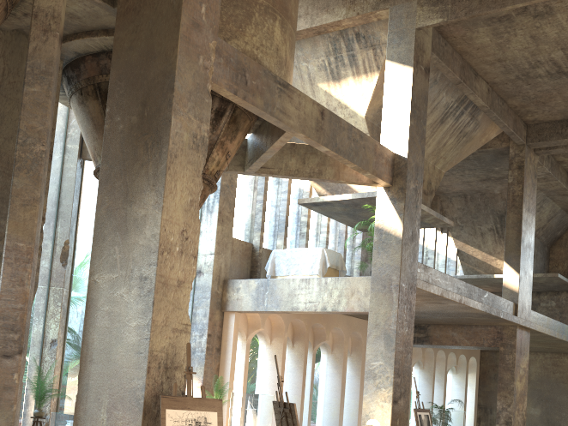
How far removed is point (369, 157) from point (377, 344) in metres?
3.44

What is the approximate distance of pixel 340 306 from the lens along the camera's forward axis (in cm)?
1504

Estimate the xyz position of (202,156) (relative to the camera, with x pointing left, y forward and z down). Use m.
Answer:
(0.93, 8.77, -0.64)

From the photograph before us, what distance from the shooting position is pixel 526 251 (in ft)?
67.8

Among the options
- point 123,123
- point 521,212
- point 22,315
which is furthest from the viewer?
point 521,212

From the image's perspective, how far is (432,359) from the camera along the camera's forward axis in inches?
993

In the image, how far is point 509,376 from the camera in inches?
771

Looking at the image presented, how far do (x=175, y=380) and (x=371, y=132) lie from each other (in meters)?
10.5

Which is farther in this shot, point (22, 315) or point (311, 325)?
point (311, 325)

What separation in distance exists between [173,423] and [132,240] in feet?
6.85

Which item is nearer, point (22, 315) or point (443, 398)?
point (22, 315)

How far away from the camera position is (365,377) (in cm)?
1389

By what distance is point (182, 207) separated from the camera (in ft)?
27.6

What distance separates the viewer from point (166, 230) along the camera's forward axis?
8180 mm

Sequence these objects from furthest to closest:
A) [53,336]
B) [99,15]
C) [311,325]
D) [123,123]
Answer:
[311,325]
[53,336]
[99,15]
[123,123]

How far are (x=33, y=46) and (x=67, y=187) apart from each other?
5440 millimetres

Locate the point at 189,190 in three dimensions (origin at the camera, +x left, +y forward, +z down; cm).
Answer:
(106, 853, -24)

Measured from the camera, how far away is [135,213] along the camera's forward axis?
8.40m

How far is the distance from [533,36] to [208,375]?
9.91m

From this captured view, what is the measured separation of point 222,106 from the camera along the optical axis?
38.4ft

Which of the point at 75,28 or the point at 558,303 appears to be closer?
the point at 75,28

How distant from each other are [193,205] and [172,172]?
462 millimetres

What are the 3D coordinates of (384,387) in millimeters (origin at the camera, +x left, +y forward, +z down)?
(-1860, 13624, 3196)
